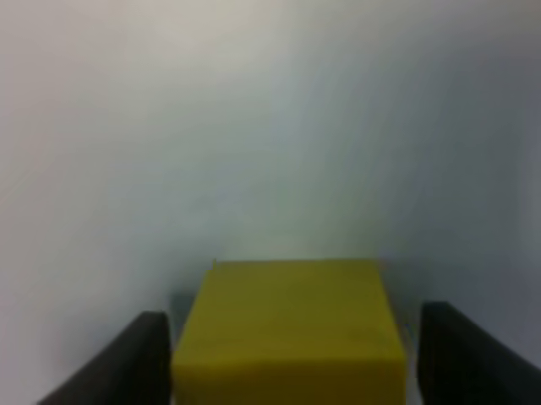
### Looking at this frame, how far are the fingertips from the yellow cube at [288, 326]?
20 millimeters

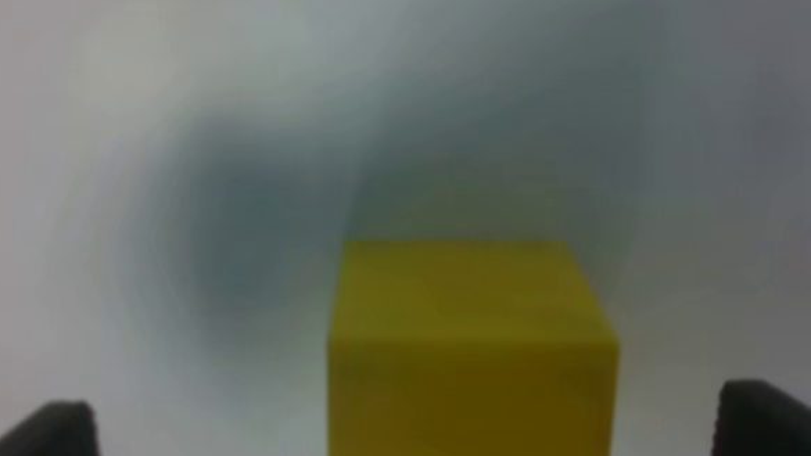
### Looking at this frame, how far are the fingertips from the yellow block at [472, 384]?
15 millimeters

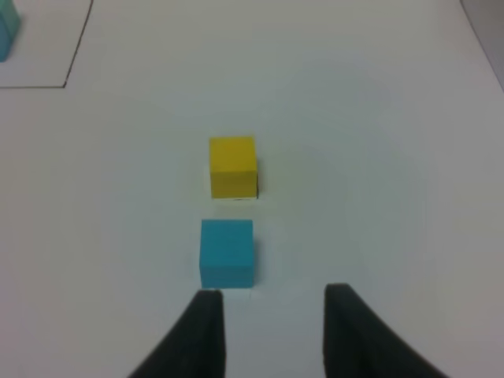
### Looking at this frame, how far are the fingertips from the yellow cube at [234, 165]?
292 millimeters

